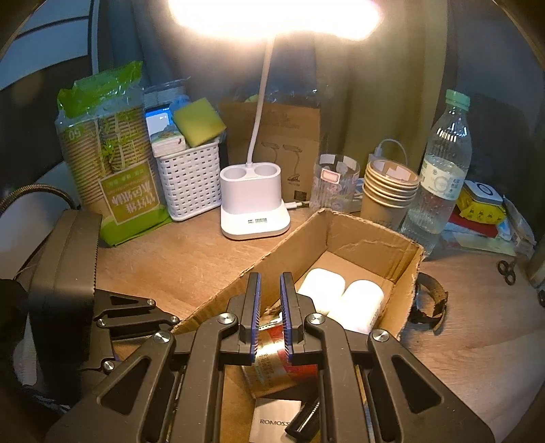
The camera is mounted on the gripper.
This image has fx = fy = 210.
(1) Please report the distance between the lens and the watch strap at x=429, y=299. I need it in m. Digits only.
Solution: 0.194
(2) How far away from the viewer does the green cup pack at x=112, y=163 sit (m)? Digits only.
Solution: 0.215
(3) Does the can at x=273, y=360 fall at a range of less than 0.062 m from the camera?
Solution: No
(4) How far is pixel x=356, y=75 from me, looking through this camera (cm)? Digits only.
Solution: 28.6
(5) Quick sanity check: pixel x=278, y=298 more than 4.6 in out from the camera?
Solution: Yes
